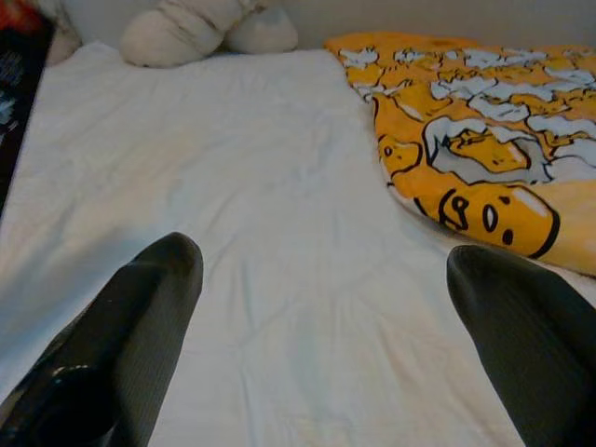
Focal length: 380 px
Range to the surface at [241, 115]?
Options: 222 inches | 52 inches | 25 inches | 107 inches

25 inches

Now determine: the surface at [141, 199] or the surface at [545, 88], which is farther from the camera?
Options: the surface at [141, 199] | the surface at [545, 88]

the surface at [545, 88]

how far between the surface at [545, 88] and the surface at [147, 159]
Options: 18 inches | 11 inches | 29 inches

29 inches

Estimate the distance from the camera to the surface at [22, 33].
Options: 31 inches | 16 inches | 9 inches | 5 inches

9 inches

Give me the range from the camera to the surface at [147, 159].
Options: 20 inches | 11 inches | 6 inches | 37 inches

20 inches

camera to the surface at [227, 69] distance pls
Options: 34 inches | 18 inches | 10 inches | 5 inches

34 inches

